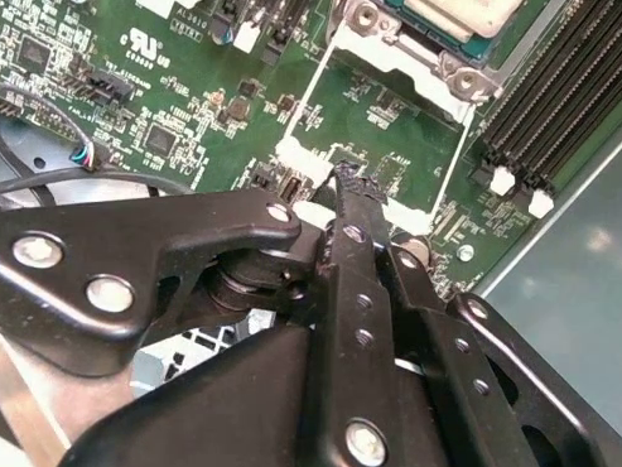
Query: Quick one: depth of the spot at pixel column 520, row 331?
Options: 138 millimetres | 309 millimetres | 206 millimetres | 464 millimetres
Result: 206 millimetres
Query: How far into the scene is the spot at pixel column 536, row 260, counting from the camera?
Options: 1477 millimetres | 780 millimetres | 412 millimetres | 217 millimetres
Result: 217 millimetres
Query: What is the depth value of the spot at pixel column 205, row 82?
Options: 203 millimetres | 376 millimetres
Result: 203 millimetres
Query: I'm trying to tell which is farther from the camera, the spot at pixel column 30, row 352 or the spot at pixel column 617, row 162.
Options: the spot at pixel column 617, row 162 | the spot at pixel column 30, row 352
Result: the spot at pixel column 617, row 162
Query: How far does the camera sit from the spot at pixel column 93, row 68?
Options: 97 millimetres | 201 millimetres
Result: 201 millimetres
